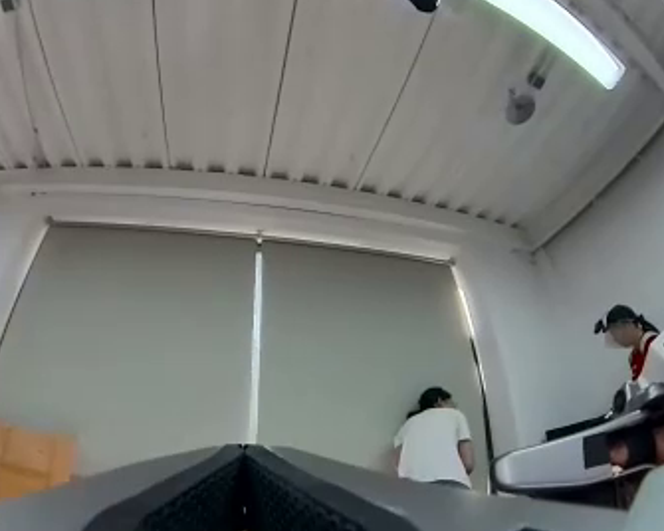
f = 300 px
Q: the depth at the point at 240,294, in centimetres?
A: About 188 cm
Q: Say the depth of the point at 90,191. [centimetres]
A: About 169 cm
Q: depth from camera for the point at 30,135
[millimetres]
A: About 1368 mm
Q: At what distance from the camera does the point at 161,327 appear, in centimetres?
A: About 156 cm
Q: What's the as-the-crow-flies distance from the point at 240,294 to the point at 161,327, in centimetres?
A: About 56 cm
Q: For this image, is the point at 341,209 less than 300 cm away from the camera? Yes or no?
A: Yes
